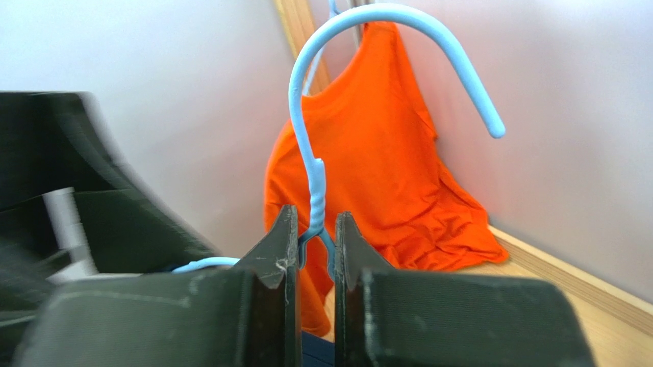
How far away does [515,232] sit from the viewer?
1.917ft

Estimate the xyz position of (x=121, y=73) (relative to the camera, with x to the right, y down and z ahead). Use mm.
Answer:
(-265, -144, 430)

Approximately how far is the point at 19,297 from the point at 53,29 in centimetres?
40.7

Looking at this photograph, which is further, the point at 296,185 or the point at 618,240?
the point at 618,240

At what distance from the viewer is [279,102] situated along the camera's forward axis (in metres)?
0.577

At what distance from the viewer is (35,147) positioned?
15.8 centimetres

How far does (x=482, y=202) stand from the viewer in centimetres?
61.3

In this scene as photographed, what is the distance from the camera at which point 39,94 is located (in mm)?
161

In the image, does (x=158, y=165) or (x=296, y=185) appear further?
(x=158, y=165)

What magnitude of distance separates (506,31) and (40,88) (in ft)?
1.888

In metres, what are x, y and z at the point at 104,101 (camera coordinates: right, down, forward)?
(-0.289, -0.107, 0.432)

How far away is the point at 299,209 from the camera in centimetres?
36.9

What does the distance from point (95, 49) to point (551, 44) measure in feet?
1.800

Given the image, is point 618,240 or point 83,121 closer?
point 83,121

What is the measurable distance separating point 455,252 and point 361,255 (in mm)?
579

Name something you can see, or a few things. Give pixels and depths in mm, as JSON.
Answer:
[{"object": "orange t-shirt", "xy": [375, 168], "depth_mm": 534}]

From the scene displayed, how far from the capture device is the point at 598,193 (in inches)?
16.74

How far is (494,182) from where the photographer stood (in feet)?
1.844
